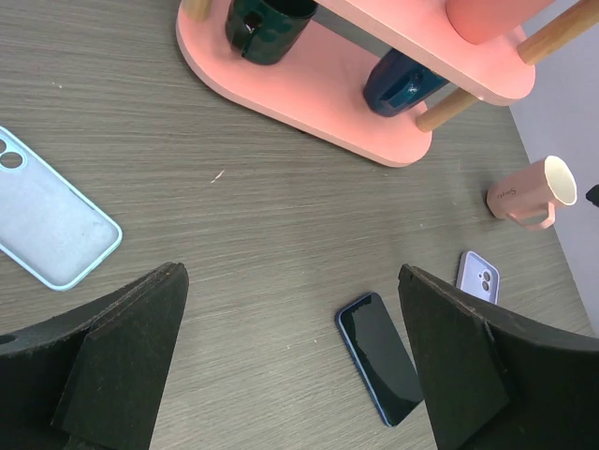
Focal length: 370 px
> camera to the spot at pixel (20, 309) distance pls
Report lengths in cm.
29.5 centimetres
> farther from camera: the light-blue case at (51, 225) or the spot at pixel (465, 421)?
the light-blue case at (51, 225)
> What's nearer the camera in this picture, the spot at pixel (547, 250) or the spot at pixel (137, 362)?
the spot at pixel (137, 362)
